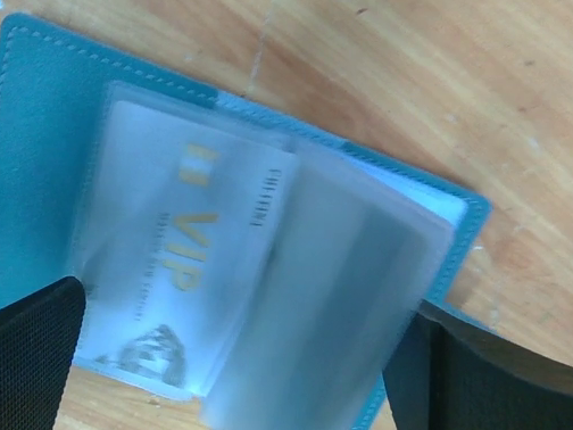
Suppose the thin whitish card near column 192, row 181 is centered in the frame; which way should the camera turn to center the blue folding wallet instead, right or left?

left

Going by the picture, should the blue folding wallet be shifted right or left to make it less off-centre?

right

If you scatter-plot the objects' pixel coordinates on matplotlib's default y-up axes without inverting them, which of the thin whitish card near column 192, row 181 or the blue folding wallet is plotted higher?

the thin whitish card

